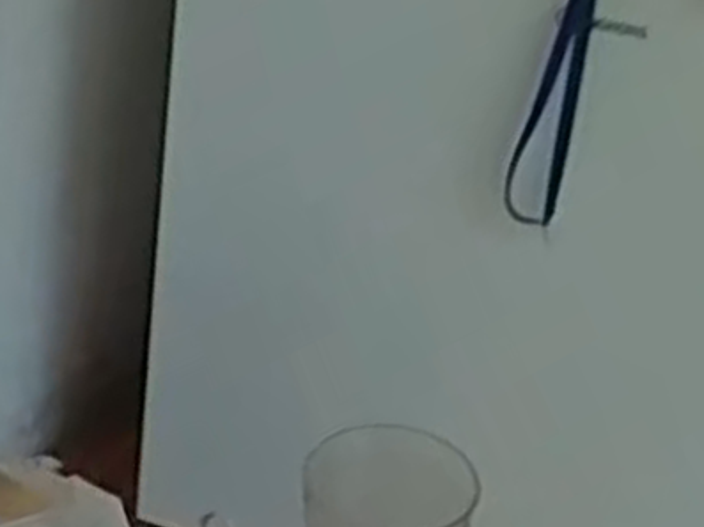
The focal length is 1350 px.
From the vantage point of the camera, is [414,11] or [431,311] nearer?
[414,11]

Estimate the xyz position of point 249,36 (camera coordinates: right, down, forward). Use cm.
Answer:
(-9.9, -21.6, 130.0)

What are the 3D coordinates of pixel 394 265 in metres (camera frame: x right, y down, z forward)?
(0.042, 0.002, 1.352)

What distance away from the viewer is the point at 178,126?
1368 mm

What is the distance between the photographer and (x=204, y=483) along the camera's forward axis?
4.978 ft

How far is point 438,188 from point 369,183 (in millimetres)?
72

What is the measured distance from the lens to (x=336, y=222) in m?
1.359

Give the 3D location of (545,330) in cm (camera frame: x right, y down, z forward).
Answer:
(19.0, 6.7, 134.8)

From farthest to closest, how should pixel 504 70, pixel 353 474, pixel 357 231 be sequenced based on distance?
pixel 357 231, pixel 504 70, pixel 353 474

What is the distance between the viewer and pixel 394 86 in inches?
49.85

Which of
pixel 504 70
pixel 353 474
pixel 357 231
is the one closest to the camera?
pixel 353 474

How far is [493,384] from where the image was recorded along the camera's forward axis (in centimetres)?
136.7

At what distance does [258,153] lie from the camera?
1357 mm

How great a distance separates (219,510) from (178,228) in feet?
1.103

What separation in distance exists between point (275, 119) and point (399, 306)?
22.5 cm

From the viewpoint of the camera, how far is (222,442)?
150.0 centimetres

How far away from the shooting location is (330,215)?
4.459 ft

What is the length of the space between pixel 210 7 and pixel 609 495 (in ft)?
2.112

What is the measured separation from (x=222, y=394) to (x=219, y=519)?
15.1 cm

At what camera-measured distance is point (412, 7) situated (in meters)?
1.223

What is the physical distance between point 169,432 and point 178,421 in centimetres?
1.7

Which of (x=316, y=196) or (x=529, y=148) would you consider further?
(x=316, y=196)

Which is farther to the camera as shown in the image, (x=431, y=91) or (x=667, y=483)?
(x=667, y=483)
